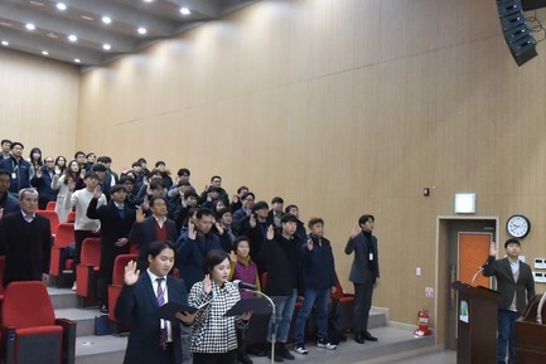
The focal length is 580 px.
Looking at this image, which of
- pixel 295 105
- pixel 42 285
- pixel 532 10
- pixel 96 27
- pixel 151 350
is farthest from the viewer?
pixel 96 27

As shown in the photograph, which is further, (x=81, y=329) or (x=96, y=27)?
(x=96, y=27)

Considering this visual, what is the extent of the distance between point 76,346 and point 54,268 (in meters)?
2.24

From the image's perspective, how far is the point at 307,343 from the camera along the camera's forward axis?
6788 millimetres

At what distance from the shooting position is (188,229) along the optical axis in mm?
5300

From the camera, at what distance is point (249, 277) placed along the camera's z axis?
5745 millimetres

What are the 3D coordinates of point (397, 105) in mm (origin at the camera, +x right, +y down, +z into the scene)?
(1864, -1132, 8433)

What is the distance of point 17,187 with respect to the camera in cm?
882

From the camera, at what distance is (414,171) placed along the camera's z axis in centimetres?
812

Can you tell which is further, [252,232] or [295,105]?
[295,105]

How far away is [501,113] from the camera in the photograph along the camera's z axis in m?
7.21

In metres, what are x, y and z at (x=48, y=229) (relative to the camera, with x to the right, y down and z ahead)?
(-1.93, 0.42, 5.21)

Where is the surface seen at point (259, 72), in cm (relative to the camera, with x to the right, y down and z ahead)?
(-22, -204, 1089)

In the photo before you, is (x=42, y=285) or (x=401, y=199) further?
(x=401, y=199)

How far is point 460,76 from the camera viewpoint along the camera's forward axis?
771cm

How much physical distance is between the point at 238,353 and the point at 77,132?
39.6ft

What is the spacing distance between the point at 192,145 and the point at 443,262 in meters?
6.37

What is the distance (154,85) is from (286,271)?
8.62 meters

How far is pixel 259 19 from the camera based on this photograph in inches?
435

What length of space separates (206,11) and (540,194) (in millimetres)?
7668

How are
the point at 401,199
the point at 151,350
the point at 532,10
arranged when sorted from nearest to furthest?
the point at 151,350, the point at 532,10, the point at 401,199

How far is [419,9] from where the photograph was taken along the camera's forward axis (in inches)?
328

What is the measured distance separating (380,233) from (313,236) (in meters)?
2.11
